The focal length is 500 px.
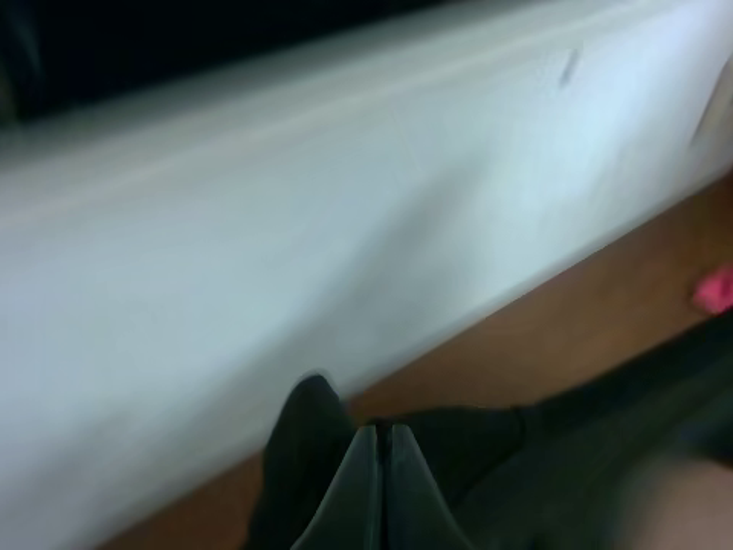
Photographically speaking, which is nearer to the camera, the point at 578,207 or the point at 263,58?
the point at 263,58

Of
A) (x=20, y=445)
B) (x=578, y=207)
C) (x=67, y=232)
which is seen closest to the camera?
(x=67, y=232)

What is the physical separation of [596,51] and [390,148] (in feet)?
0.880

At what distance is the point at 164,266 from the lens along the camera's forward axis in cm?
39.1

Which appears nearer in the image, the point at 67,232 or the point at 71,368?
the point at 67,232

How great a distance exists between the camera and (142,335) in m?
0.415

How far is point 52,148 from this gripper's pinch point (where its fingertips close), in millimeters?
319

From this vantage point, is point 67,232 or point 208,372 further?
point 208,372

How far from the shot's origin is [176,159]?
352 millimetres

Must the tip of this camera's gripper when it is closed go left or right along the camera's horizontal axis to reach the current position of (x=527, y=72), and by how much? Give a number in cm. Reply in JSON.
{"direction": "right", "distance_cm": 15.6}

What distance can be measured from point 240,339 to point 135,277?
12.5 cm

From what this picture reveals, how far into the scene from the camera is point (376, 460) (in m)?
0.077

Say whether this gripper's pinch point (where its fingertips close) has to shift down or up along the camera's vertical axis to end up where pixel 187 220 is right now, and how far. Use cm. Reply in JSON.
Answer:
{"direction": "up", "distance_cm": 7.5}

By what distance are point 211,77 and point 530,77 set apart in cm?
30.7

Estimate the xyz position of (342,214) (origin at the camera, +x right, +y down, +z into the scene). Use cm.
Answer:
(-2.1, -5.5, 45.8)

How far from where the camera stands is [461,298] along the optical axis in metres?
0.648

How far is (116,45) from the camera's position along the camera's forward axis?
0.341 metres

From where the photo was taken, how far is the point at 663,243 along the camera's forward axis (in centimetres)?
80.0

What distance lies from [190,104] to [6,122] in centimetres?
11.0

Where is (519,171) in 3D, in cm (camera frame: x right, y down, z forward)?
(17.7, -11.9, 56.4)

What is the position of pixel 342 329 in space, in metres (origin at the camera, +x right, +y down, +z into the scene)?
(-0.025, 0.060, 0.550)

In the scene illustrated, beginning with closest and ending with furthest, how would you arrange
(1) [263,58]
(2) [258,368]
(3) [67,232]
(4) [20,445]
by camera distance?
(3) [67,232], (1) [263,58], (4) [20,445], (2) [258,368]

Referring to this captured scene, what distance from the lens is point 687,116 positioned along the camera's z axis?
2.310 ft

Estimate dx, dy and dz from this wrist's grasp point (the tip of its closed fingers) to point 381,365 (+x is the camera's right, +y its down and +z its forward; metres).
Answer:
(0.016, 0.082, 0.541)

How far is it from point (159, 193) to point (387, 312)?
296 millimetres

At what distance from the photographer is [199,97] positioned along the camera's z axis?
351mm

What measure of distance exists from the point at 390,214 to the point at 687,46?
1.510 ft
